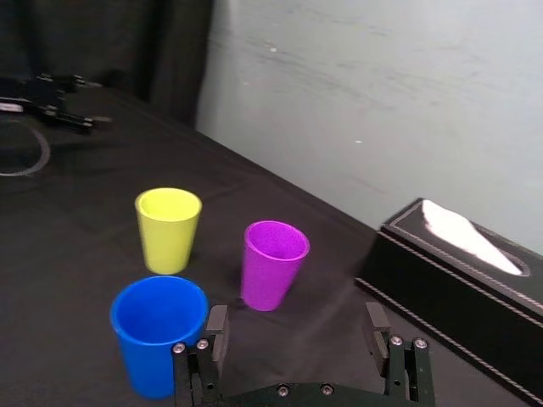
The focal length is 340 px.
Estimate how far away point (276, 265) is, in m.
0.31
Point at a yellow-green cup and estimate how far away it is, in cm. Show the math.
Location: (168, 229)
Edge pixels: (139, 231), (195, 231)
Size in pixels = 195 - 139 = 56 px
Physical size ~ 5.7 cm
Depth = focal length * physical size / size in pixels = 340 * 5.7 / 56 = 34.6 cm
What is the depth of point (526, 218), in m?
0.63
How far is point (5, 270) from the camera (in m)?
0.34
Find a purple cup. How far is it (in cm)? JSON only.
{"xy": [275, 264], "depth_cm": 31.3}
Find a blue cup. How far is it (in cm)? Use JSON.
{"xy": [159, 332], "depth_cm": 29.0}
